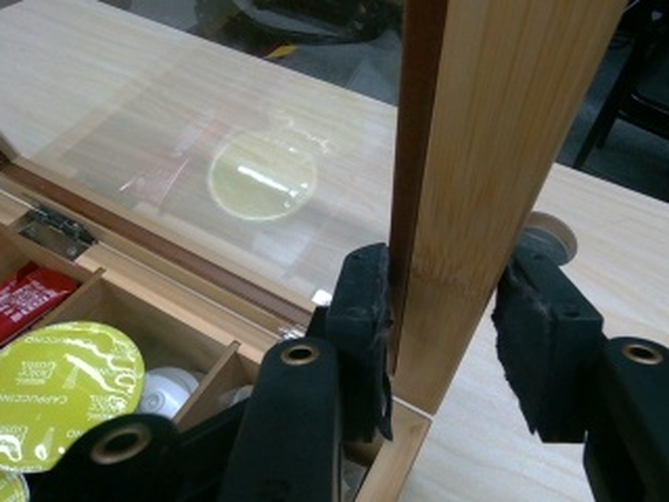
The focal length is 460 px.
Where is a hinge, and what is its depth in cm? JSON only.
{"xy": [51, 229], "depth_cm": 20.1}
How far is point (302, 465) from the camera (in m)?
0.048
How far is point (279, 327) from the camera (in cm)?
17.7
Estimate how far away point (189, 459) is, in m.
0.061
